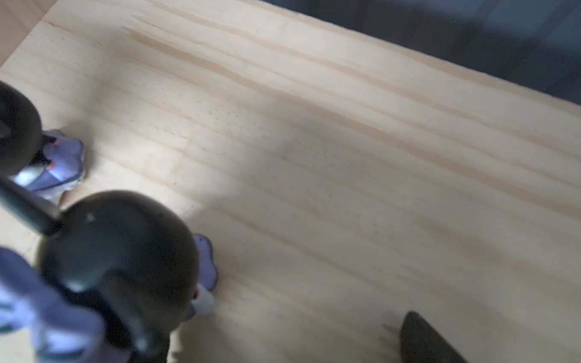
camera to pixel x=19, y=120 distance pls
Answer in cm.
About 9.0cm.
For this image, is pixel x=233, y=211 less than 5.4cm away from the camera?
No.
What distance separates pixel x=241, y=330 from the camera? Answer in cm.
About 10.3cm.
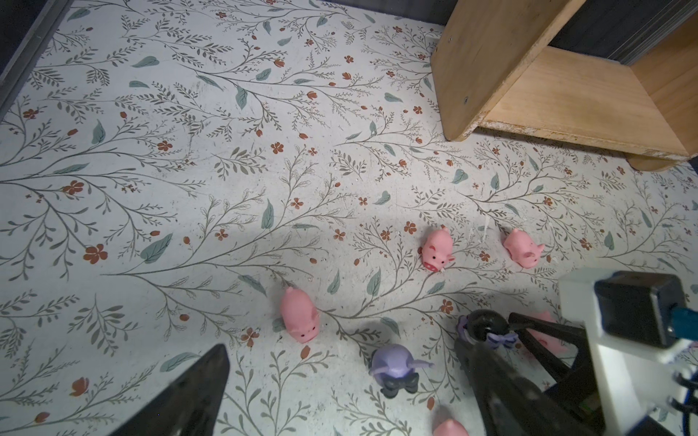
camera to pixel x=525, y=151 distance pls
Answer in cm.
About 41.6cm.
For this image, is pixel x=158, y=356 less than 10cm away from the camera?
No.
What distance separates pixel x=76, y=41 from the camera? Answer in cm.
About 31.9cm.
